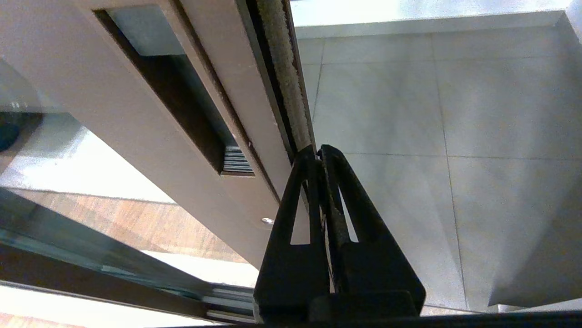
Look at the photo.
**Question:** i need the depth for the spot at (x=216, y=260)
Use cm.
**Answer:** Looks like 117.6 centimetres.

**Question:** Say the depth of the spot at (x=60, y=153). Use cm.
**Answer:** The camera is 156.8 centimetres from the spot at (x=60, y=153).

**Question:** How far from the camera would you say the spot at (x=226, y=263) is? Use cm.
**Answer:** I'd say 114.7 centimetres.

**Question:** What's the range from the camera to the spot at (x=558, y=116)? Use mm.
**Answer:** Maybe 1225 millimetres.

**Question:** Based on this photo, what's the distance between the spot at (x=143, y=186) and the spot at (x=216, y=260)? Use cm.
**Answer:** 52.7 centimetres or so.

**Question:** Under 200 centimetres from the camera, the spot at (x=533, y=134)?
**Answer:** yep

